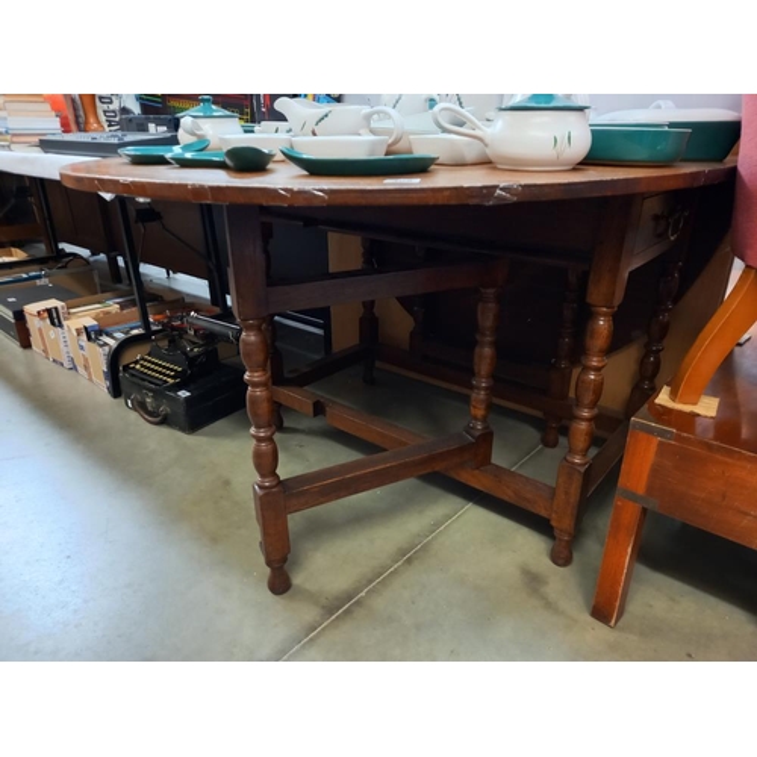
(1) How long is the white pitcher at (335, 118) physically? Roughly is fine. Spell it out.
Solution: twenty-four centimetres
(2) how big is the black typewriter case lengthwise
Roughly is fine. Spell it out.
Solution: thirty-two centimetres
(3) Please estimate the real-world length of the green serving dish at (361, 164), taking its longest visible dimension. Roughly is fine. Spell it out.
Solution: twenty-two centimetres
